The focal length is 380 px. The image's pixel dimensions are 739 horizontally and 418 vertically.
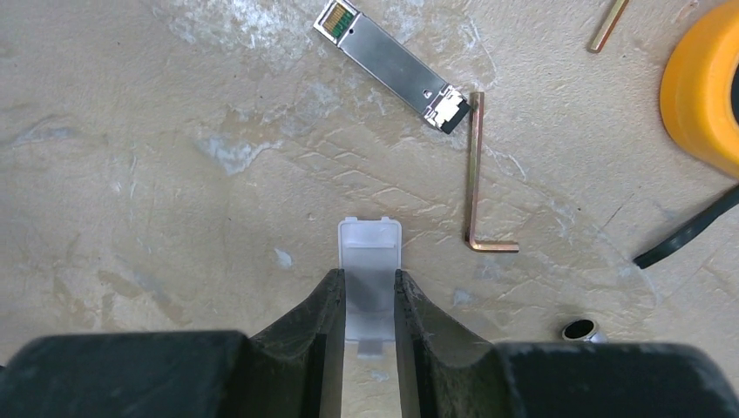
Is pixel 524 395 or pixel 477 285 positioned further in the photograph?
pixel 477 285

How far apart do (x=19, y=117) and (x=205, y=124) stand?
0.231 ft

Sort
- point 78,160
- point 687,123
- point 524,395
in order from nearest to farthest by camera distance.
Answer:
point 524,395
point 687,123
point 78,160

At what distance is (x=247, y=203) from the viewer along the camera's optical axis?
5.89 inches

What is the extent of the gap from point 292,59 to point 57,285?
0.14m

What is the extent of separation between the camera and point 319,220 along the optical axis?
15.1cm

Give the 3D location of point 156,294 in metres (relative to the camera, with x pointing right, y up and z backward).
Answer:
(-0.096, -0.035, -0.163)

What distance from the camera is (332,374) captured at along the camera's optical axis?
0.10 metres

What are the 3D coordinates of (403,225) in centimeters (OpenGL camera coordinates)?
(1.1, -0.4, -15.1)

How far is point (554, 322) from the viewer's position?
0.536ft

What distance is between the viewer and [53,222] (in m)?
0.15

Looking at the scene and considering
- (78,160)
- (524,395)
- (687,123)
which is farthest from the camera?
(78,160)

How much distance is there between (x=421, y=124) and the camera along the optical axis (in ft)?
0.46

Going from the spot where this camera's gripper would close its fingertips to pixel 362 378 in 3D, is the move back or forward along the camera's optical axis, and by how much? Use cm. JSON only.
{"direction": "forward", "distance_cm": 2.6}

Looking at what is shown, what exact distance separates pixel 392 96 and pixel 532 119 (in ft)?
0.17

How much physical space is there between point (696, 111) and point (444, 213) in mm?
87

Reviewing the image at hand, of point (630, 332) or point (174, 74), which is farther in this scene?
point (630, 332)

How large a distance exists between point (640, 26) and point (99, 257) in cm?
22.4

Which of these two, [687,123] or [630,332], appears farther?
[630,332]

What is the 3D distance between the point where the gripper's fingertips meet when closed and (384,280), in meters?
0.007

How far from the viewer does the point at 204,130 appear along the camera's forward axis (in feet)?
0.46

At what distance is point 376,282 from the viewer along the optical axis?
0.15 m

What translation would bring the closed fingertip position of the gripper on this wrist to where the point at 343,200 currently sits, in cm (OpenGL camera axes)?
(-1.1, 3.1, 0.0)

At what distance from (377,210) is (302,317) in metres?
0.07

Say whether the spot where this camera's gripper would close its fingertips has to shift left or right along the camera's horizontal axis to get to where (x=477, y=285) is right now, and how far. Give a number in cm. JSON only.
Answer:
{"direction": "right", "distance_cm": 4.4}

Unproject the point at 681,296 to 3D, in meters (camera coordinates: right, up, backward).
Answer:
(0.129, -0.035, -0.158)

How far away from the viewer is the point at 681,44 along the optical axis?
0.410 feet
